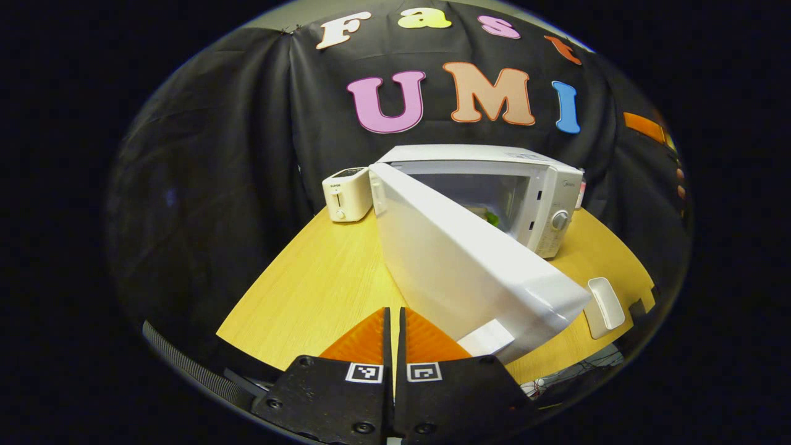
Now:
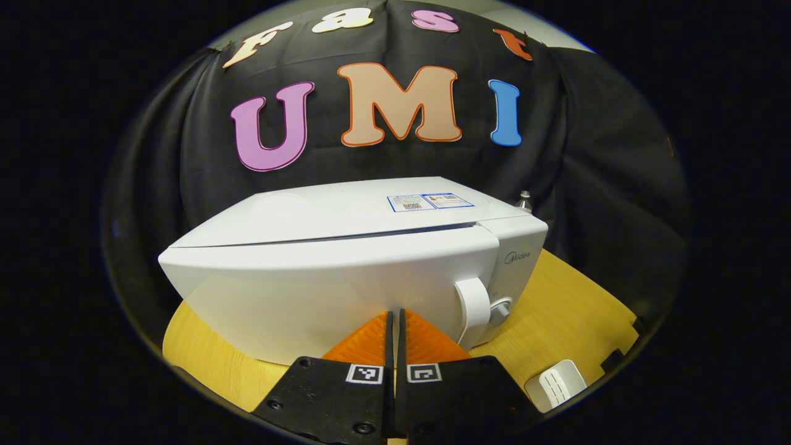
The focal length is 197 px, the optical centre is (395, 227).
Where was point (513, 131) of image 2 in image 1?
[573, 122]
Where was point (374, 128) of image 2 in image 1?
[474, 110]
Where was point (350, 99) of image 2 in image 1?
[456, 88]
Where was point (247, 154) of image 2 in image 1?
[368, 120]
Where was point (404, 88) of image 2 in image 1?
[492, 83]
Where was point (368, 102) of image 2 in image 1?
[469, 91]
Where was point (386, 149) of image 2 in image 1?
[481, 127]
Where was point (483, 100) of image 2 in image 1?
[549, 96]
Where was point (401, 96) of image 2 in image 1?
[491, 90]
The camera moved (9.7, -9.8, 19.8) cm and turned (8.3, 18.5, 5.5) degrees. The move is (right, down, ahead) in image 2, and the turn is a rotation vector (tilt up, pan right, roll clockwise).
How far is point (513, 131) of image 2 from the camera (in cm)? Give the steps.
Same point in image 1: (573, 122)
Lens distortion: too large to triangulate
Depth by eye ≈ 51.5 cm
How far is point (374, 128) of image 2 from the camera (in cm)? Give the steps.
Same point in image 1: (474, 110)
Lens distortion: too large to triangulate
Depth by eye ≈ 45.9 cm
